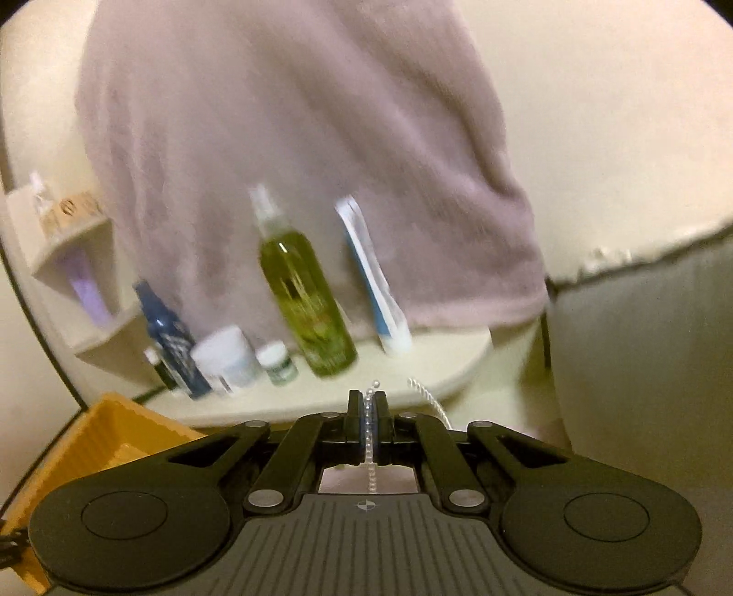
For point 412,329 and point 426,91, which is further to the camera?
point 412,329

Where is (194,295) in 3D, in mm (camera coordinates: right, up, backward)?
(-193, 21, -353)

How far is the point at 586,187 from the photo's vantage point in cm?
27.1

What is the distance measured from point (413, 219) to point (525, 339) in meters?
0.17

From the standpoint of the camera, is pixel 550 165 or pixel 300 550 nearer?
pixel 300 550

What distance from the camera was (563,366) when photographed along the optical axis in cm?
24.7

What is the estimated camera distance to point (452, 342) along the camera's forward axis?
295mm

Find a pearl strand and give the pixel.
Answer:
(369, 440)

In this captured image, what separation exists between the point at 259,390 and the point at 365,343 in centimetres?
12.1

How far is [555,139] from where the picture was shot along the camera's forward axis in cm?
25.7

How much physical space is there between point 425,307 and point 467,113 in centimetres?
17.5

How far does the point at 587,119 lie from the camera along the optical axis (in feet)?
0.79

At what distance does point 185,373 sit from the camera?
35.4 cm

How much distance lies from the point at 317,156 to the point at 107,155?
267mm

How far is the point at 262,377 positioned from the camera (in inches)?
14.07

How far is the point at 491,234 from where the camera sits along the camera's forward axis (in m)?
0.27

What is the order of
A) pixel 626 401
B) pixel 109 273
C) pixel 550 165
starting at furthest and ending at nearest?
pixel 109 273
pixel 550 165
pixel 626 401

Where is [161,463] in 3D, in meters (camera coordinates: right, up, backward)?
(-0.045, -0.033, -0.060)
